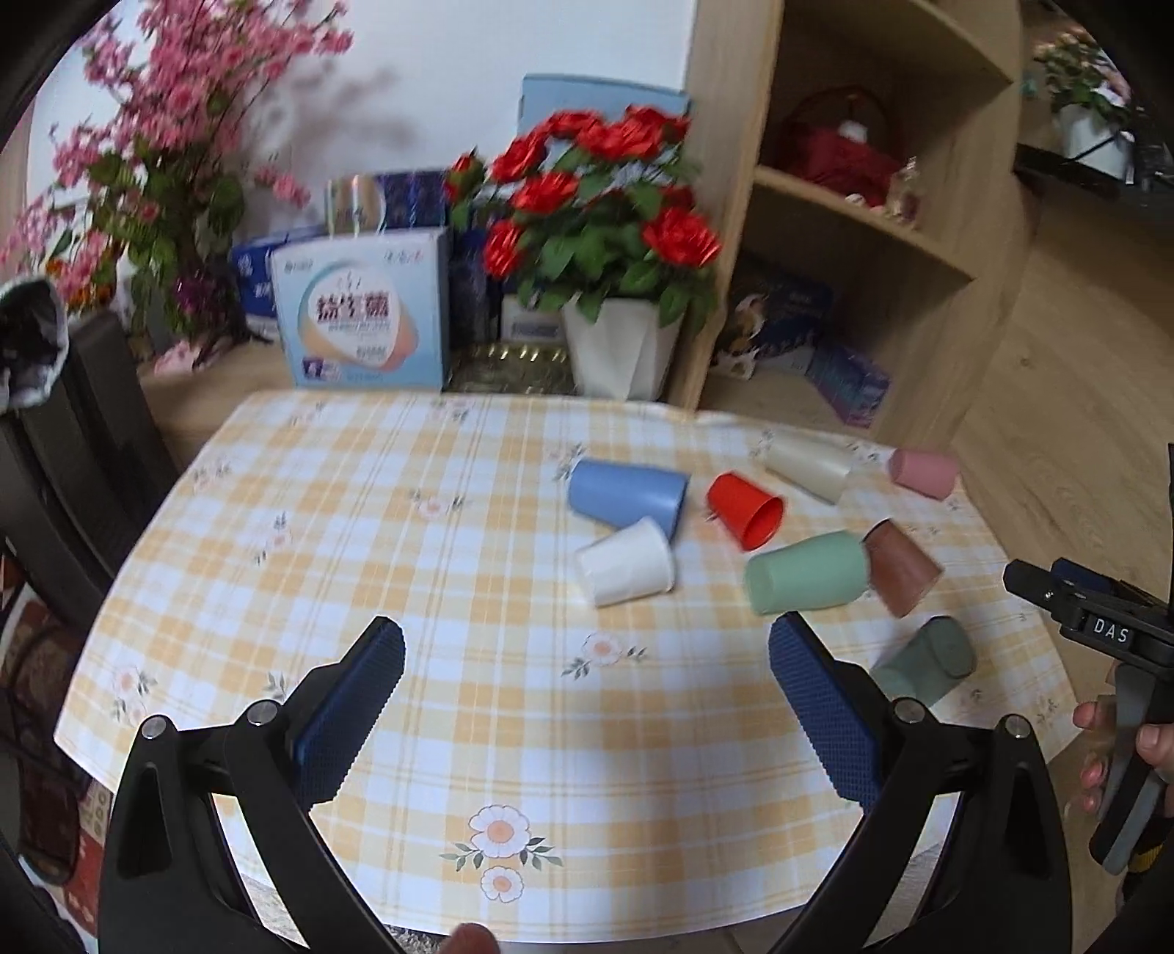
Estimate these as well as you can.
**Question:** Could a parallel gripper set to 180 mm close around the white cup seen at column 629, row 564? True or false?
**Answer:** True.

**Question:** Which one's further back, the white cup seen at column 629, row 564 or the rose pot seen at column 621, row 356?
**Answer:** The rose pot.

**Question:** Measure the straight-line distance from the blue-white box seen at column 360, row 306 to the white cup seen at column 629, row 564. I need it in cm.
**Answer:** About 53.7 cm.

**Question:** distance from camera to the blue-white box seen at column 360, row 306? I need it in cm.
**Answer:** About 57.1 cm.

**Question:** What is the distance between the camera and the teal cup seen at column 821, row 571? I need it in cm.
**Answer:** About 35.8 cm.

